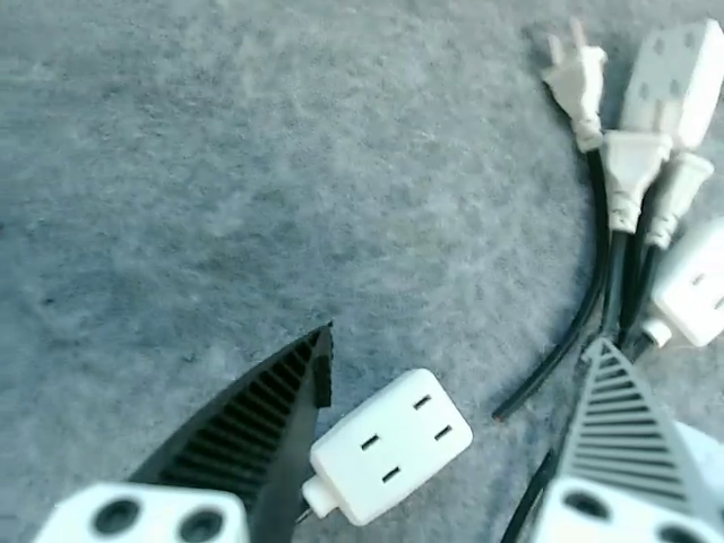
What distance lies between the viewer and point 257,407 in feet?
0.34

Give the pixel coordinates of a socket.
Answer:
[390, 447]

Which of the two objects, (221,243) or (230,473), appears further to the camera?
(221,243)

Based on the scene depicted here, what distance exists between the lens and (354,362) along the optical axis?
0.20 m

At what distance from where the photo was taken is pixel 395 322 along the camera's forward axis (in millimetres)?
202

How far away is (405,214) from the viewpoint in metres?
0.21

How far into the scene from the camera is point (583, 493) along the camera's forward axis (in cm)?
7.4

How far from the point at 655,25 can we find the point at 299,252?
18.1cm

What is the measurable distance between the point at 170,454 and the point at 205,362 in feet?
0.43

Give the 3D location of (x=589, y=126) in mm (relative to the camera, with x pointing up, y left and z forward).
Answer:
(58, -90, 203)

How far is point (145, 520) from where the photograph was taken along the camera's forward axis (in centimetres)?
7.0

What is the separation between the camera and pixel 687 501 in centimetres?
7.5

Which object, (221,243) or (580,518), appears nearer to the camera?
(580,518)

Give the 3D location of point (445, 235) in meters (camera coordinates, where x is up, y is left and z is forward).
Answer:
(0.016, -0.034, 0.209)

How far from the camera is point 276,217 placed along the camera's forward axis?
224mm

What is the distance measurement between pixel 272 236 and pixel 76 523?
162 millimetres

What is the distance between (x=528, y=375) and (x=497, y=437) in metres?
0.03
